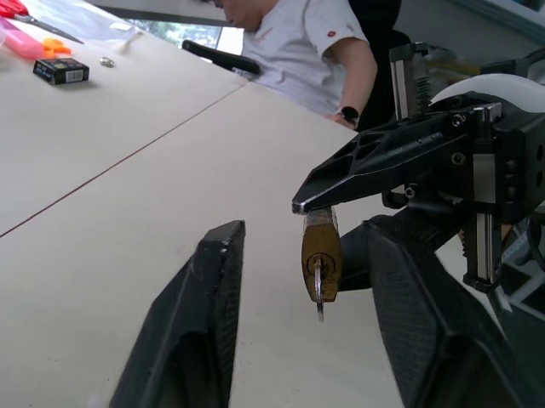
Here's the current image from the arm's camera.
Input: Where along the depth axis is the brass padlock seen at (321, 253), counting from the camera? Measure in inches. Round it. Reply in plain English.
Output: From the viewpoint of this photo, the brass padlock seen at (321, 253) is 4 inches away.
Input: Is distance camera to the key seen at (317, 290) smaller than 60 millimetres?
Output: No.
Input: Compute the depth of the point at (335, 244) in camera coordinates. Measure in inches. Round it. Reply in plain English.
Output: Looking through the camera, the point at (335, 244) is about 4 inches away.
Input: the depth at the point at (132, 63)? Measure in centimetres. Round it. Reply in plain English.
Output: The range from the camera to the point at (132, 63) is 50 centimetres.
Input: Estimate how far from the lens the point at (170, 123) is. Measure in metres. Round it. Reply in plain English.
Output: The distance between the lens and the point at (170, 123) is 0.40 metres.
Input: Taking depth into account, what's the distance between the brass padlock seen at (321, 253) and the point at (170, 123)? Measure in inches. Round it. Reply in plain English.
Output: In the real scene, the brass padlock seen at (321, 253) and the point at (170, 123) are separated by 13 inches, point to point.
